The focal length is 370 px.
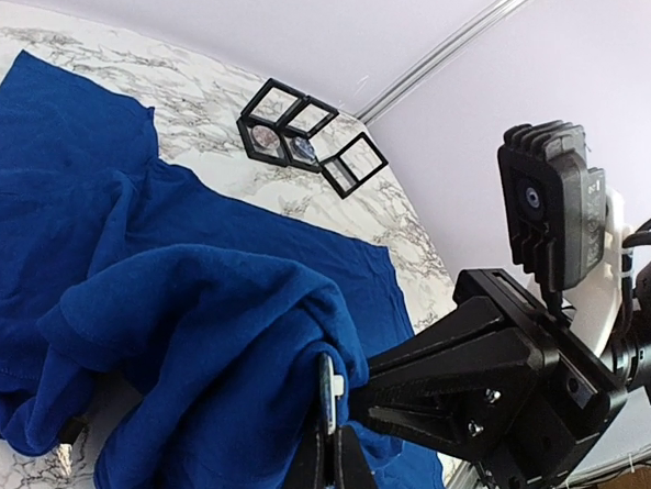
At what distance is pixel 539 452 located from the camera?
11.6cm

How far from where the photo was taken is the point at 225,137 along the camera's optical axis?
1.459 feet

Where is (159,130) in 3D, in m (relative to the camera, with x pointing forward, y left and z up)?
(0.363, 0.180, 0.124)

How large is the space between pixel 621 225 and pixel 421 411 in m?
0.111

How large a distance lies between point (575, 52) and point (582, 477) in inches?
36.72

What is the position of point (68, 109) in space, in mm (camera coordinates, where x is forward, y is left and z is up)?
(278, 244, 129)

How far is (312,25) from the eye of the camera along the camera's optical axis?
23.31 inches

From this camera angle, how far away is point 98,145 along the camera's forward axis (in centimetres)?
28.7

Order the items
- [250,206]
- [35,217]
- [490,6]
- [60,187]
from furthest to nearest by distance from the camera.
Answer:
[490,6], [250,206], [60,187], [35,217]

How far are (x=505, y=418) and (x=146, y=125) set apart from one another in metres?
0.383

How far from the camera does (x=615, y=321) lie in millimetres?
125

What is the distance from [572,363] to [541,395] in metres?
0.017

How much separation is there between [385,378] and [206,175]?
1.061 ft

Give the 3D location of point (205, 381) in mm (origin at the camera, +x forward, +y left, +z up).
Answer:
(111, 39, -45)

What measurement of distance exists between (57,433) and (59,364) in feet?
0.182

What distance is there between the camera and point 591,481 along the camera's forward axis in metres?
0.554

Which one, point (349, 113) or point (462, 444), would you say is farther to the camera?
point (349, 113)

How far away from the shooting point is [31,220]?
21.0 cm

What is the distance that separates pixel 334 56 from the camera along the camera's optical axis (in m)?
0.687

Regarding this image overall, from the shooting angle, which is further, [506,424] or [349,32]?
[349,32]

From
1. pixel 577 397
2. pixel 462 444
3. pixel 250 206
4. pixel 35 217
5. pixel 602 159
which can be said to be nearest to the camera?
pixel 577 397

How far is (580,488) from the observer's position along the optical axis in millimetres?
567

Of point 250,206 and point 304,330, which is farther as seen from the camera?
point 250,206
